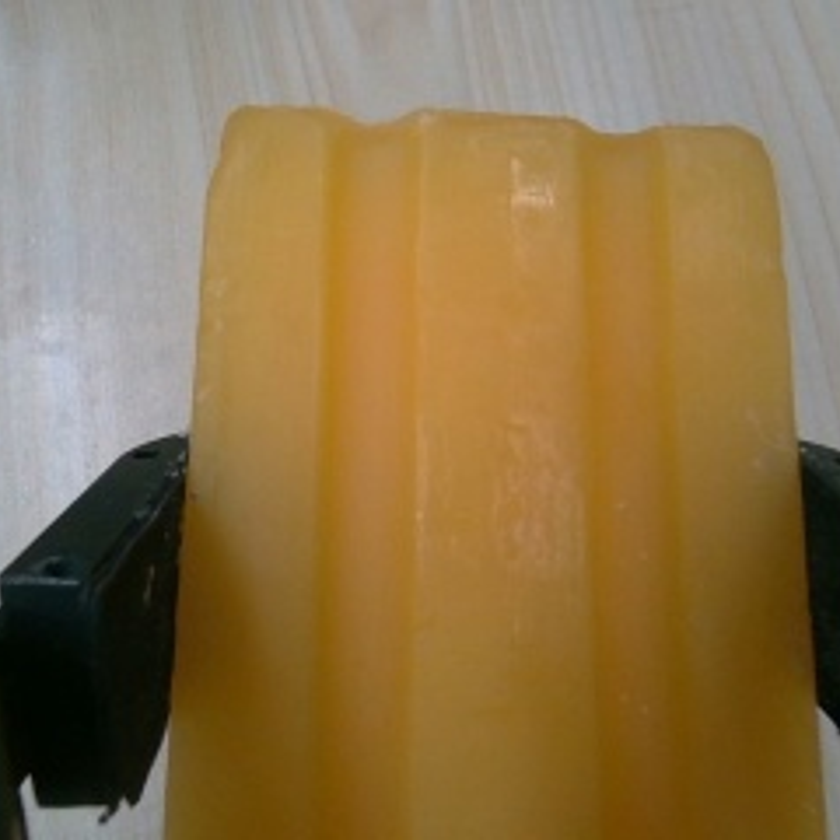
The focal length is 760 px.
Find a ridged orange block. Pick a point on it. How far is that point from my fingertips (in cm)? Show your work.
Where the fingertips would meet: pixel (468, 463), depth ~ 11.2 cm
Ridged orange block: pixel (495, 649), depth ~ 7.7 cm
Forward = object depth - fingertip depth = 7.7 - 11.2 = -3.5 cm
Right of the fingertips ~ 0.0 cm
Down from the fingertips ~ 1.7 cm
Straight-line distance = sqrt(forward**2 + right**2 + down**2) = sqrt((-3.5)**2 + 0.0**2 + 1.7**2) = 3.9 cm
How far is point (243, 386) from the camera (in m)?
0.083
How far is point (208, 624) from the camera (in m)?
0.080
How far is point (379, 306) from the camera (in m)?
0.084
